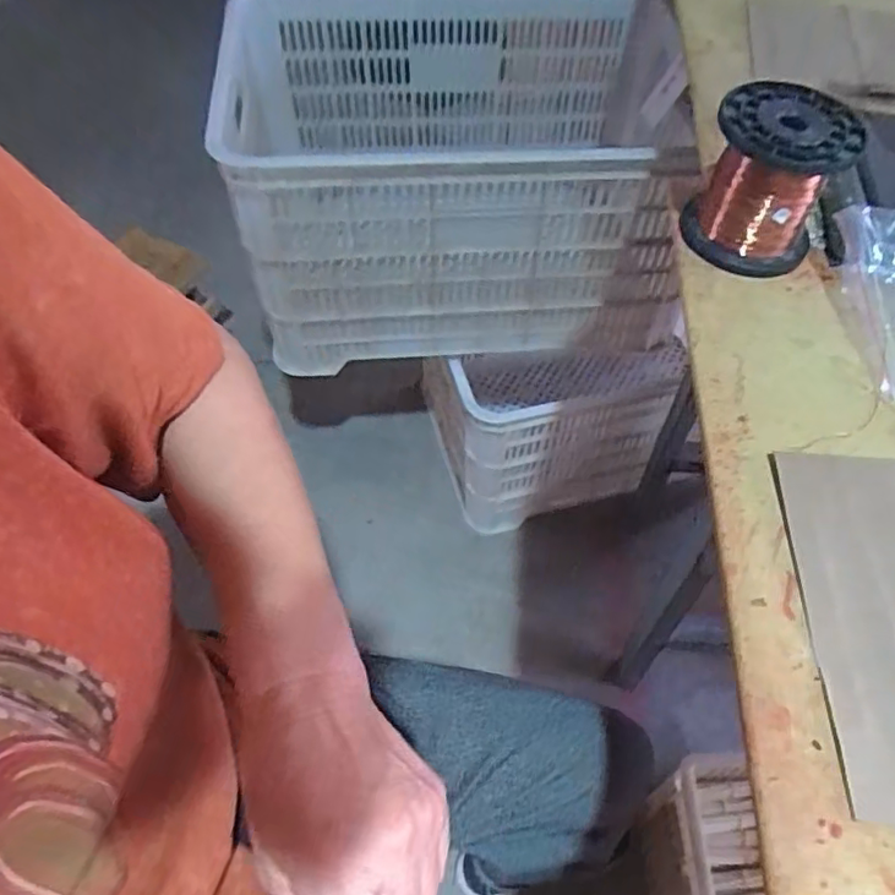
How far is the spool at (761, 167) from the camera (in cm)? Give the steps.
Endpoints: (809, 86), (740, 277)
Actual span ~ 14.7 cm
Span in pixels = sqrt((809 - 740)**2 + (277 - 86)**2) = 203 px
Focal length ~ 680 px
Depth = focal length * actual span / span in pixels = 680 * 14.7 / 203 = 49.2 cm
